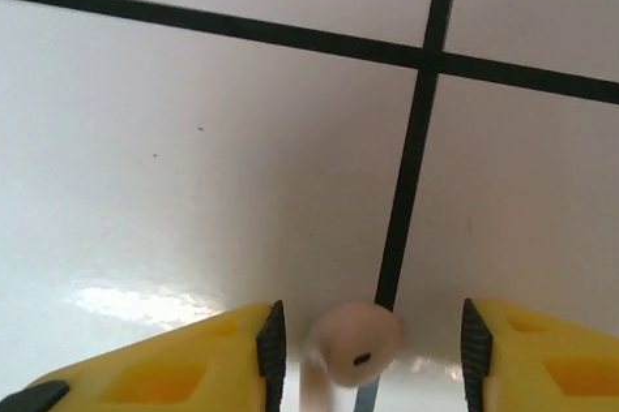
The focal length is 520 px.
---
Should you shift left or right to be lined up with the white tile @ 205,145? left
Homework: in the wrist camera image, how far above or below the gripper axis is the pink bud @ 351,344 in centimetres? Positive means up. -0.7
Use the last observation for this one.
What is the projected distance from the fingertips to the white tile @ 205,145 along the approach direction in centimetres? 2.0
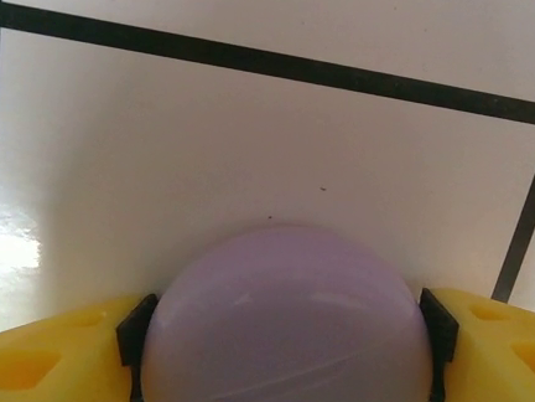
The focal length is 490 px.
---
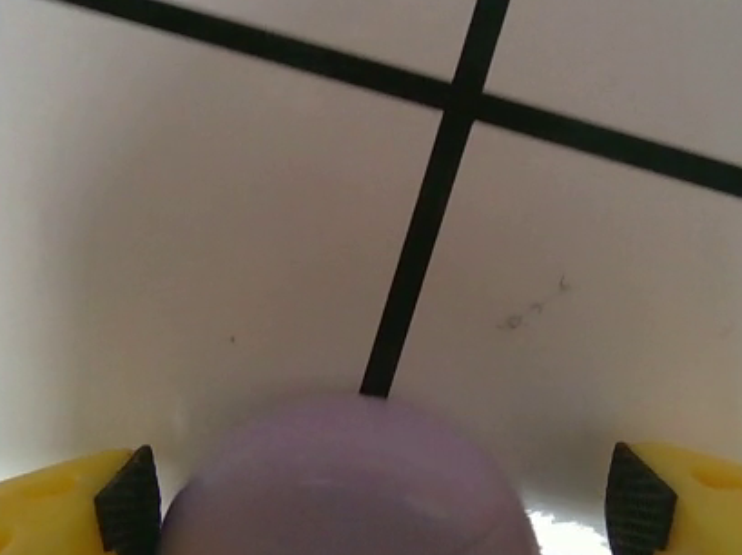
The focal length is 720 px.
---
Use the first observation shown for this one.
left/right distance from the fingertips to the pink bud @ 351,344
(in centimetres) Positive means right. -0.4
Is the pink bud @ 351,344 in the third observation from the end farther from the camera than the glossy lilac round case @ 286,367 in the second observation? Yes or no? yes
